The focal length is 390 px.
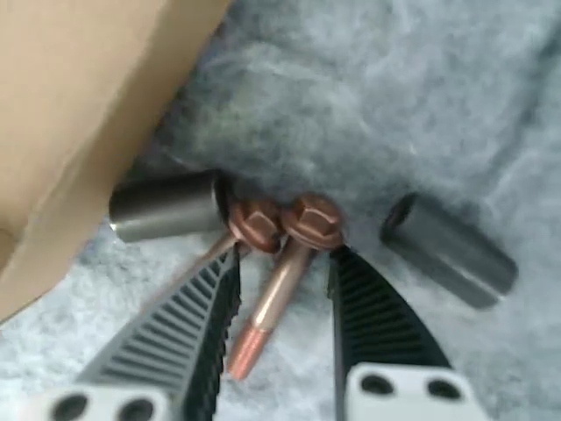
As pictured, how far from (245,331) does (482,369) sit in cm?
8.1

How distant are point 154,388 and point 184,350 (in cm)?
1.2

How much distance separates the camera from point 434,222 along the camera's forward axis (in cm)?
11.3

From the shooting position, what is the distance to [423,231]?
113 mm

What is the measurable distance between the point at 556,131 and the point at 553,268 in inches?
1.64

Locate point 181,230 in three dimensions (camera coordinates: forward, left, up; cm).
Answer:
(12.5, 3.1, -0.5)

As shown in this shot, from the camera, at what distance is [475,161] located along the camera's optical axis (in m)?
0.112

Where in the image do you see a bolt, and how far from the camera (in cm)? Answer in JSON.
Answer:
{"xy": [279, 284], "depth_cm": 12.9}

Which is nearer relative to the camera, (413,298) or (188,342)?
(188,342)

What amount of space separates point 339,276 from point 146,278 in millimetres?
74

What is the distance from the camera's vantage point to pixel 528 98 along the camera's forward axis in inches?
4.04

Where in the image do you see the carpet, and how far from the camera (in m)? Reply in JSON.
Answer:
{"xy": [412, 97], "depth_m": 0.108}

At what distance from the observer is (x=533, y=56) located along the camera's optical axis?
0.099 metres

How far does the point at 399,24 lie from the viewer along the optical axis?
0.100 metres

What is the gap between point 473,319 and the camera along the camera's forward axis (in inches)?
5.04

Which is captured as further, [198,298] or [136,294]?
[136,294]

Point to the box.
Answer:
(80, 97)

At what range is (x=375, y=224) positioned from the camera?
0.411 feet

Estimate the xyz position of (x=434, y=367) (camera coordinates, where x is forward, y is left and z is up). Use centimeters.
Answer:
(8.2, -3.2, -3.2)

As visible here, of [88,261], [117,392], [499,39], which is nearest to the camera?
[117,392]
